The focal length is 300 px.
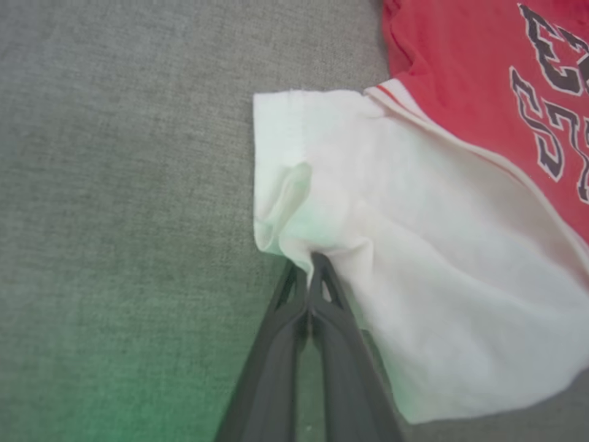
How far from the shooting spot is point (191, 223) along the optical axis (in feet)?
0.32

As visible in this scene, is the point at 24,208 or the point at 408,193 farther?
the point at 408,193

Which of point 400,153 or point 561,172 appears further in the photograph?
point 561,172

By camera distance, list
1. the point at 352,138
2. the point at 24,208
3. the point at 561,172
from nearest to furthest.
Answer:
the point at 24,208 < the point at 352,138 < the point at 561,172

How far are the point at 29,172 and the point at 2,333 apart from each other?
0.05 meters

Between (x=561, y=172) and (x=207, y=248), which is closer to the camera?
(x=207, y=248)

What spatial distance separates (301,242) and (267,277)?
18 millimetres

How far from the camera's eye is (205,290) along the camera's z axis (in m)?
0.10

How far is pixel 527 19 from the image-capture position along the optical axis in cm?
18.9

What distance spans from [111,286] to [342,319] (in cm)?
6.7

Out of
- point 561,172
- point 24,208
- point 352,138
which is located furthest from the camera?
point 561,172

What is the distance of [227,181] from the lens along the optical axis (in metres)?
0.10

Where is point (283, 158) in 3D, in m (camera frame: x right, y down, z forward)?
(-0.004, -0.022, 0.105)

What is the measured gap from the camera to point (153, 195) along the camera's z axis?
0.319 ft

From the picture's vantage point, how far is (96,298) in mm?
89

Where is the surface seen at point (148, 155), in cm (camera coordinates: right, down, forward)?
(-4.7, -2.1, 9.9)

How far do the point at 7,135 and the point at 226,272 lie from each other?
0.08 meters

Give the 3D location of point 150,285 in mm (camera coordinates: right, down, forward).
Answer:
(-43, 19, 93)

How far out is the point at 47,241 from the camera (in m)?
0.09

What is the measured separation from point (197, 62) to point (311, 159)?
5.7 cm

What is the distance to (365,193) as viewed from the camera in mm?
108

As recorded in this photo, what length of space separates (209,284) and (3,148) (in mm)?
73

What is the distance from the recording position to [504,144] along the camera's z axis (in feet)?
0.44
